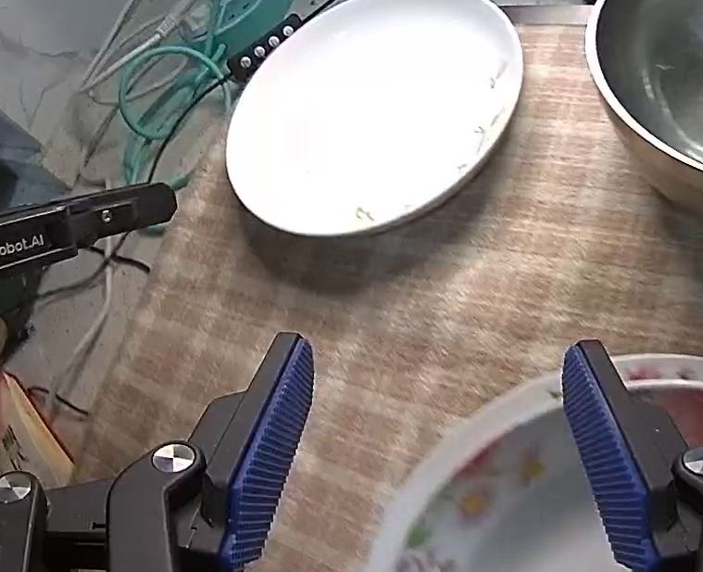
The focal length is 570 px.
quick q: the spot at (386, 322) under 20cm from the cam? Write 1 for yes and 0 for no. 0
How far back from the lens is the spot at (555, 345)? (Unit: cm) Approx. 23.2cm
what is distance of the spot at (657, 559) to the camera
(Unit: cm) Approx. 6.2cm
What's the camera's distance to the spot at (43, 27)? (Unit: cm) Approx. 45.7cm
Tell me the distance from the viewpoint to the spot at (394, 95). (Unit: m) Approx. 0.326m
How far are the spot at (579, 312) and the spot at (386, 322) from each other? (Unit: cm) Approx. 9.0cm
